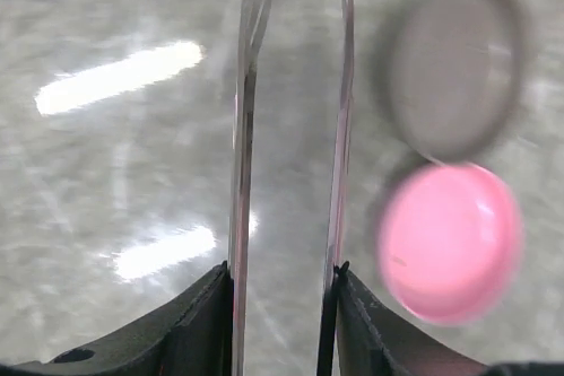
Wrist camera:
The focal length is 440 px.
### I'd like to know the width of the pink container at pixel <450, 237>.
[1] 10.8 centimeters
[2] 71.0 centimeters
[3] 20.2 centimeters
[4] 37.9 centimeters
1

